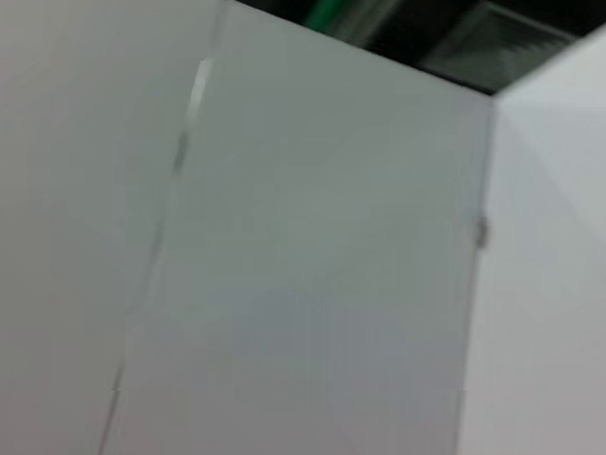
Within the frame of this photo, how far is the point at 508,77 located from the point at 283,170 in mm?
2660

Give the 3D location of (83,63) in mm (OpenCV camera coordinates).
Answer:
(-241, -180, 856)

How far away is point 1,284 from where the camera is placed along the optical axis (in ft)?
2.567

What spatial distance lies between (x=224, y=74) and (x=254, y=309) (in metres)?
0.280

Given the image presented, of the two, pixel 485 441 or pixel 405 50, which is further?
pixel 405 50

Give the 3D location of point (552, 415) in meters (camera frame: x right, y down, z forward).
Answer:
(0.254, 0.191, 0.805)

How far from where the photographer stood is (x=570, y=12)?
3.020 metres

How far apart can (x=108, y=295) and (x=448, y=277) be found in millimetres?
416

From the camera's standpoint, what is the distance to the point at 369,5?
2.732m

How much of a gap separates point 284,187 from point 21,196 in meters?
0.289

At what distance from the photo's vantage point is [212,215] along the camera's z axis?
0.876m

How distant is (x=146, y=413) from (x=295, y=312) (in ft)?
0.644

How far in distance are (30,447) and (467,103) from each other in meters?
0.679

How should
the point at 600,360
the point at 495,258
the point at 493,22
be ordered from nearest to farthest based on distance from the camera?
the point at 600,360 < the point at 495,258 < the point at 493,22

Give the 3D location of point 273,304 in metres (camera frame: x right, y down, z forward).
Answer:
(-0.033, 0.087, 0.883)

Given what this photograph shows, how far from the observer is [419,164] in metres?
1.000

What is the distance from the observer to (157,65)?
889 millimetres

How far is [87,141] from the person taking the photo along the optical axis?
84.0 cm

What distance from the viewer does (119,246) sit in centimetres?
83.1

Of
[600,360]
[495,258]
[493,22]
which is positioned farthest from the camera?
[493,22]

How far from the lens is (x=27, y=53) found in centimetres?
83.5

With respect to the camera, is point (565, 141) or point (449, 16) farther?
point (449, 16)
